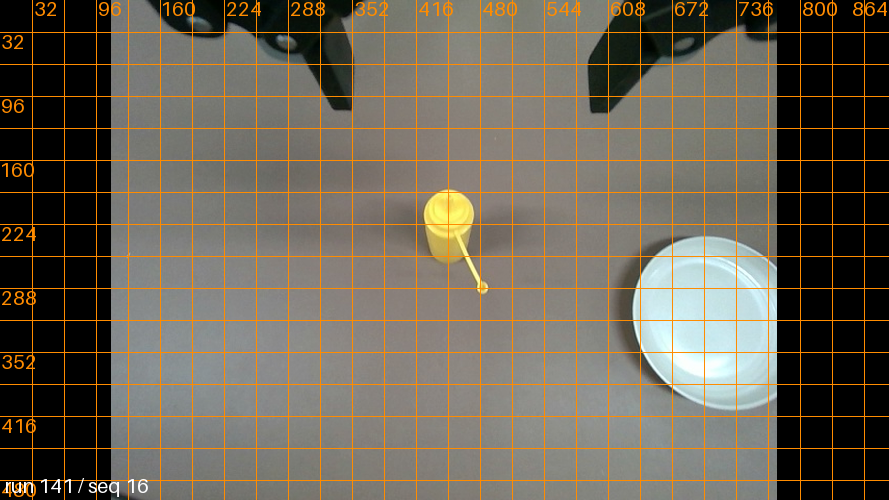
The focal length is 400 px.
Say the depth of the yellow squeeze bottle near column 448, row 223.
370 mm
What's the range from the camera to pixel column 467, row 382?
480 mm
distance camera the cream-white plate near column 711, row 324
485 mm
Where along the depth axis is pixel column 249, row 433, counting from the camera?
471 mm
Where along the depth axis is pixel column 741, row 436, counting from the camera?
463 mm
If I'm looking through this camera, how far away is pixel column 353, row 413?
474 mm
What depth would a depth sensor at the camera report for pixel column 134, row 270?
515 mm
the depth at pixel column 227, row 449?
467 mm
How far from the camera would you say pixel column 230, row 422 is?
474 mm
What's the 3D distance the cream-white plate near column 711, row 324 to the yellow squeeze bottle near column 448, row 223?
361 mm
